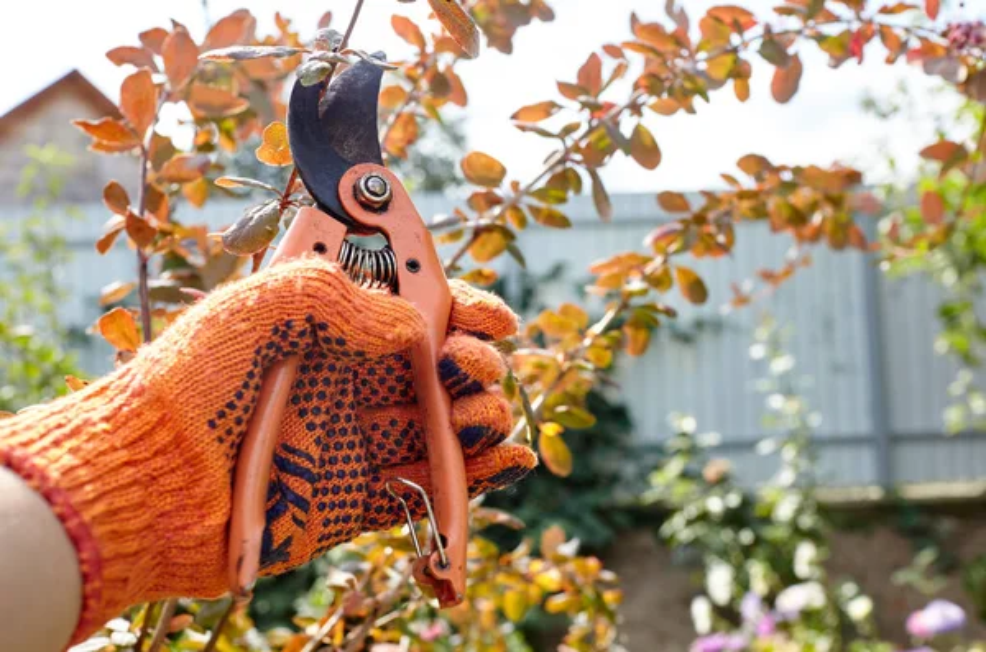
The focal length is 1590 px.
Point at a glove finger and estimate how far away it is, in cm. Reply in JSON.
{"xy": [308, 314], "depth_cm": 52.3}
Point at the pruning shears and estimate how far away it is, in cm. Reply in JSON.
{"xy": [391, 266], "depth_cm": 58.2}
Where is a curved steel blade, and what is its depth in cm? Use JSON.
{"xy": [336, 132], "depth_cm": 58.6}
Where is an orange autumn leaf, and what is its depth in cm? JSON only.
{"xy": [138, 101], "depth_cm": 71.7}
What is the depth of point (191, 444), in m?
0.514
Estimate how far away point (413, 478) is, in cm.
57.2
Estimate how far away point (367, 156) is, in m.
0.591
